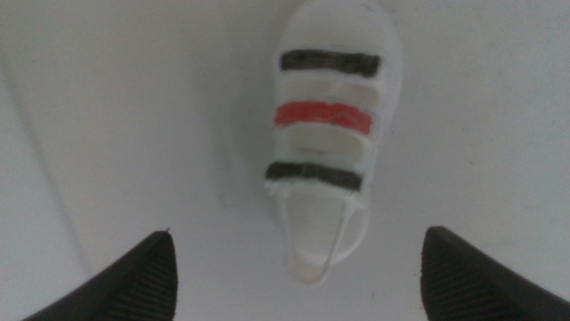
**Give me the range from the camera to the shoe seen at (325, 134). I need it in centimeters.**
About 15.8 centimeters.

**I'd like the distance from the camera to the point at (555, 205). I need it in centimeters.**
About 17.8 centimeters.

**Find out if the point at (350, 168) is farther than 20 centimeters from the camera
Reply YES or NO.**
NO.

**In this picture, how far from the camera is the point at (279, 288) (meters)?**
About 0.242 meters.

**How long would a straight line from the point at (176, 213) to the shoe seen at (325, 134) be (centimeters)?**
About 12.6 centimeters.

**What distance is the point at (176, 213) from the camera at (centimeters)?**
About 24.4 centimeters.

